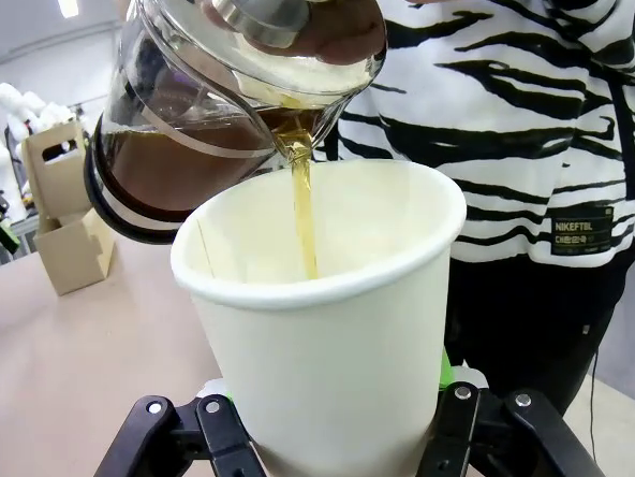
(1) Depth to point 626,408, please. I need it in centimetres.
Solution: 93.8 centimetres
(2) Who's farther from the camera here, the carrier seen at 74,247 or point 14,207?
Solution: point 14,207
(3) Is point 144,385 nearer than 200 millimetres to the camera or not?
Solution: nope
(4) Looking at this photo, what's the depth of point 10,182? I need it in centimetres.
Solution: 154.1 centimetres
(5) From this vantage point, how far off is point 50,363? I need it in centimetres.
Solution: 32.2 centimetres
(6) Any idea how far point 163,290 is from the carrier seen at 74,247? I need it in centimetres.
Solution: 15.3 centimetres
